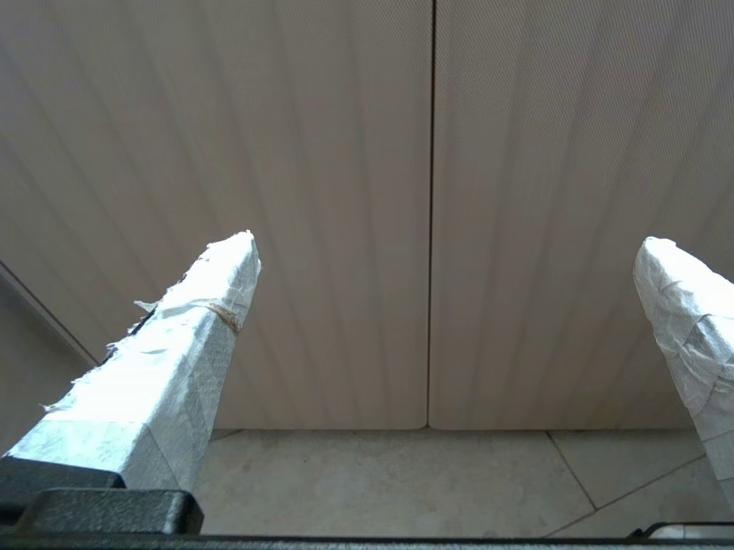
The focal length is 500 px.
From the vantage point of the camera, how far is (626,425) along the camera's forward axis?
73.4cm

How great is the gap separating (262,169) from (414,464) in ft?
1.867

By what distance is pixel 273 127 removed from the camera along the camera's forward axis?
374 millimetres

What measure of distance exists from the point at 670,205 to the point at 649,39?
15.4 cm

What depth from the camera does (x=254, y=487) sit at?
79.3cm

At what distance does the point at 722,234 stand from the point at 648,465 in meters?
0.487

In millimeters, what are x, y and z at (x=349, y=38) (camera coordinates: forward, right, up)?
(319, -10, 150)

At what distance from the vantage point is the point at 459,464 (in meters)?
0.783

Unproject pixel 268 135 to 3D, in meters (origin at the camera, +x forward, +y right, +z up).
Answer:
(0.380, -0.072, 0.104)

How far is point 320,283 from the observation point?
1.668 feet

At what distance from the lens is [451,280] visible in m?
0.493

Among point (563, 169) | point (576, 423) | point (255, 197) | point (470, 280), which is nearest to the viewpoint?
point (563, 169)

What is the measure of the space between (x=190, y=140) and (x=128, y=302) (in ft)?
0.815

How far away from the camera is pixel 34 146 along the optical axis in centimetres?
41.0

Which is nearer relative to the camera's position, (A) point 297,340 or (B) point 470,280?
(B) point 470,280

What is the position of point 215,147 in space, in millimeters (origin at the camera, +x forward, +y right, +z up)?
(393, -115, 97)

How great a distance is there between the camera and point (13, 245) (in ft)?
1.663

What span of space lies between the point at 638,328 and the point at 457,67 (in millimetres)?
379

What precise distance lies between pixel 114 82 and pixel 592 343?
0.528m

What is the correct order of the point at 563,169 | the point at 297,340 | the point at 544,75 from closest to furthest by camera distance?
the point at 544,75 → the point at 563,169 → the point at 297,340

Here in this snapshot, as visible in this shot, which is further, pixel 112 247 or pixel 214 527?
pixel 214 527

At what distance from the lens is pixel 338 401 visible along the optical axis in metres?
0.712

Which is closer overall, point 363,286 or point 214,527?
point 363,286
